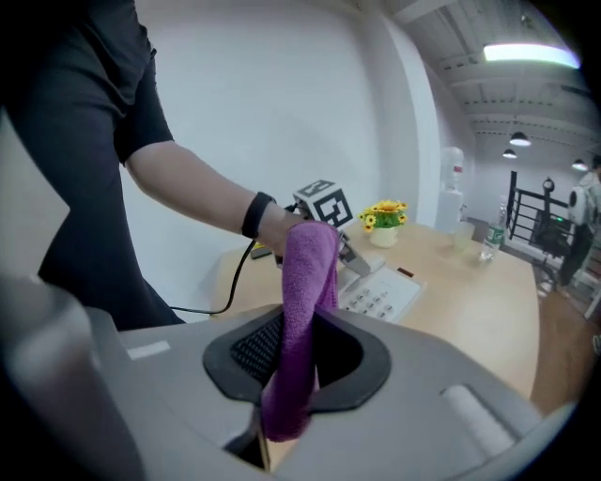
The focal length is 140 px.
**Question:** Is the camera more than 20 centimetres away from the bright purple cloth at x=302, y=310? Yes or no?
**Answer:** No.

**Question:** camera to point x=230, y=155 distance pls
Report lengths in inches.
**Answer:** Roughly 22.4 inches.

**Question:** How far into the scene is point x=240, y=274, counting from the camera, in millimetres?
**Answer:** That's 485 millimetres.

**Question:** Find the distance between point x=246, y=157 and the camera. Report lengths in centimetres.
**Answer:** Around 60.1 centimetres.

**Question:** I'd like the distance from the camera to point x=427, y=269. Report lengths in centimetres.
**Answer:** Looks like 35.2 centimetres.

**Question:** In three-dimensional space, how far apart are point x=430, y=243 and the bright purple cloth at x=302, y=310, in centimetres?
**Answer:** It's about 65.7 centimetres.

